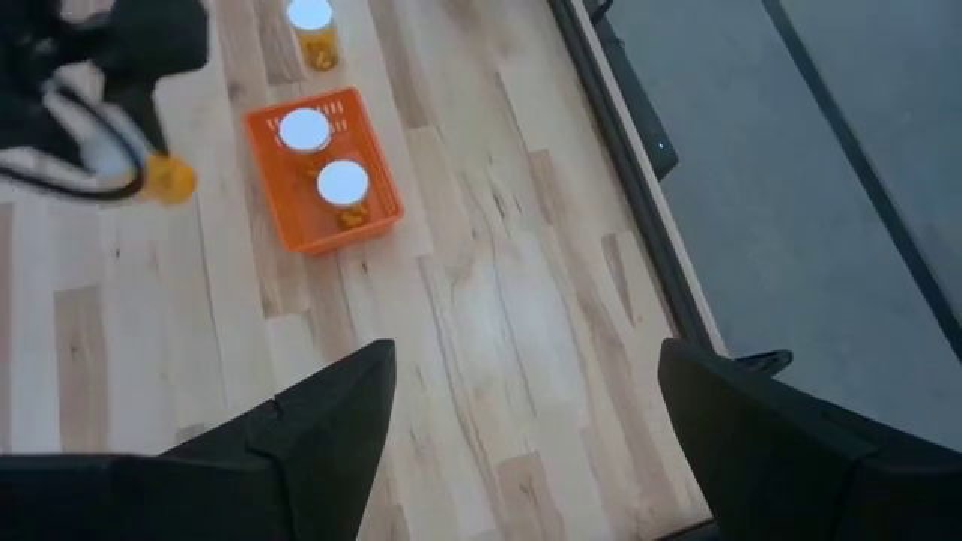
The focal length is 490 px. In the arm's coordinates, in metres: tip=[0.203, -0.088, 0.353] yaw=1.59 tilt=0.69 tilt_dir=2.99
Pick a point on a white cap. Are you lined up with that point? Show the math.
White cap: at (341, 179)
Spot straight below the gripper: (437, 416)
Offset right in the picture ≈ -0.097 m
Offset up in the picture ≈ 0.202 m
Picture right, in the arm's axes = (cos(yaw), sin(yaw)) = (cos(1.59), sin(1.59)) = (-0.019, 1.000)
Picture up, in the arm's axes = (-sin(yaw), cos(yaw)) = (-1.000, -0.019)
Move = offset right × picture right + offset up × picture up = -0.097 × (-0.019, 1.000) + 0.202 × (-1.000, -0.019) = (-0.200, -0.101) m
Target = tip + move = (0.203, -0.088) + (-0.200, -0.101) = (0.003, -0.189) m
Length of the move = √((-0.200)² + (-0.101)²) = 0.224 m
Lined up (within 0.02 m)? 0.224 ≥ 0.02, so no
